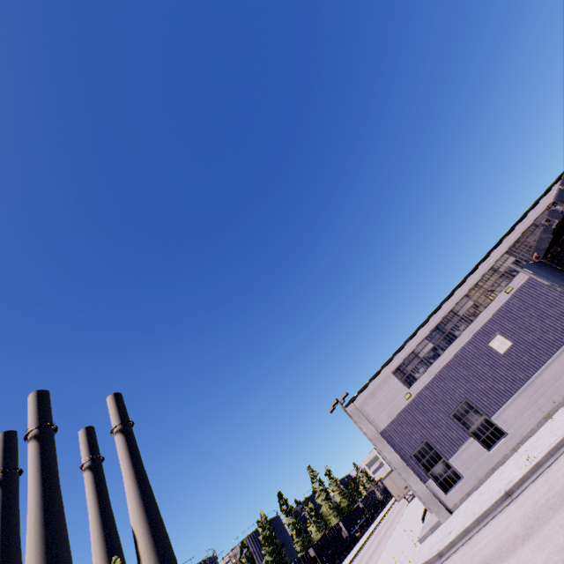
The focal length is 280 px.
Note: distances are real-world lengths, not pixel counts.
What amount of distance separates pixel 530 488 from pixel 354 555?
1607 inches

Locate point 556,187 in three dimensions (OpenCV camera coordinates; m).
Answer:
(18.27, -6.30, 18.77)

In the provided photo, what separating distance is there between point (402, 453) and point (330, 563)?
141ft

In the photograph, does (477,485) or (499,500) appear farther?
(477,485)

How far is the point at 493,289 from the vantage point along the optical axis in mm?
18719

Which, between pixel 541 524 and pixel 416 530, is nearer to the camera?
pixel 541 524

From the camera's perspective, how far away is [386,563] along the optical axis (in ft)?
64.0

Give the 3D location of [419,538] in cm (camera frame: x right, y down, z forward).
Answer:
(794, 1474, 1623)

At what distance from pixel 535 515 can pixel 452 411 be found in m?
8.58

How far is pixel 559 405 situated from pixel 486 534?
875 centimetres

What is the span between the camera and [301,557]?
137 ft

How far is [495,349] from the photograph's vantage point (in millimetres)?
17406

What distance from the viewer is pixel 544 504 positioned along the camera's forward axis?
365 inches

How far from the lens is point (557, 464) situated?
1085cm

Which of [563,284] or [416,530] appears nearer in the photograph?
[563,284]

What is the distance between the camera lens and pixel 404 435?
1825 cm

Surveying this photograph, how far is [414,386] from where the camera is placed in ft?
62.1

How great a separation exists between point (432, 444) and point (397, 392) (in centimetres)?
341

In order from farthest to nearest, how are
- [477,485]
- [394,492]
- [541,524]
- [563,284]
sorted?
[394,492]
[477,485]
[541,524]
[563,284]

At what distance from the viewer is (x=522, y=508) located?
33.8ft

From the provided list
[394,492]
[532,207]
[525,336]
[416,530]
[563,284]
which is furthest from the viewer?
[394,492]

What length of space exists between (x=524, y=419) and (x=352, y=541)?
5546cm

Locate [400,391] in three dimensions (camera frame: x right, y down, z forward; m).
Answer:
(8.09, 7.49, 19.25)
